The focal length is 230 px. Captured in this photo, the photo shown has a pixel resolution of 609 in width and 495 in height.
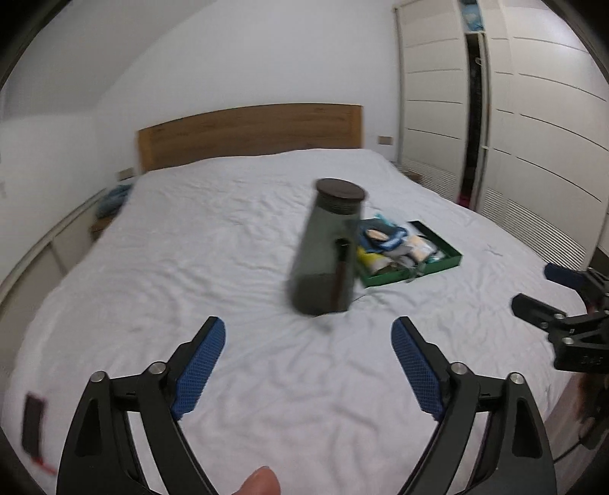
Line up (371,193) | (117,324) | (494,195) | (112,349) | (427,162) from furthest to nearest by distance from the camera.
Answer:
(427,162)
(494,195)
(371,193)
(117,324)
(112,349)

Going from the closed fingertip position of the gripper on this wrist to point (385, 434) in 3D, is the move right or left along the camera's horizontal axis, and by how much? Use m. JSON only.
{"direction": "right", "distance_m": 0.105}

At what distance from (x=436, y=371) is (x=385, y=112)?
229.6 cm

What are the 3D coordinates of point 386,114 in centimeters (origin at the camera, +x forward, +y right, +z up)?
(178.2, 74.1, 132.3)

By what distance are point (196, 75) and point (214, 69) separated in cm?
14.4

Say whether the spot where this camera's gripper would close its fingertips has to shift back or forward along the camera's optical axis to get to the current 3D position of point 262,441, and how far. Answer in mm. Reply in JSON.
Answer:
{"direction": "forward", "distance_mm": 103}

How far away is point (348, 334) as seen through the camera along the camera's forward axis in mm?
388

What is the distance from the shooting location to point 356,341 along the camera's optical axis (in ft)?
1.222

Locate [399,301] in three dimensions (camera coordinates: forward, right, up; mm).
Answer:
(447, 191, -86)

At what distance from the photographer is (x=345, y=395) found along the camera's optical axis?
291 mm

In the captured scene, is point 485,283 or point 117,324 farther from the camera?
point 485,283

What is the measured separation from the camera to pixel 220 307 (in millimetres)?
442

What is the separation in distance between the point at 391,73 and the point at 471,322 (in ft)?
7.307

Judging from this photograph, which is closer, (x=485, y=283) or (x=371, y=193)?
(x=485, y=283)

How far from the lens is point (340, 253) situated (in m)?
0.349

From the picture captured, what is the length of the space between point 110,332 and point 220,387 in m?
0.290

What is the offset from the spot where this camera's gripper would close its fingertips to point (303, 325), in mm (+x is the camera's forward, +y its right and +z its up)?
(278, -3, -84)

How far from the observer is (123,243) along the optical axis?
2.225 feet

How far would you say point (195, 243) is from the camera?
663 mm

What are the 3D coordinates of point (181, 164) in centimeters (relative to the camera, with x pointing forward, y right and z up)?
(152.5, -94.5, 72.5)

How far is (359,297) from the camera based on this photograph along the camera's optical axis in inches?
18.60

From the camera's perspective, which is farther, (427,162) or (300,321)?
(427,162)

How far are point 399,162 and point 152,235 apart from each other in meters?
2.160

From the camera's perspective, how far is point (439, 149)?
153.7 cm

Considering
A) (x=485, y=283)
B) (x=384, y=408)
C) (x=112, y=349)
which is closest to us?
(x=384, y=408)

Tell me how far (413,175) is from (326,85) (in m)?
1.053

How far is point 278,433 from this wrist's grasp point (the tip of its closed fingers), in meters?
0.226
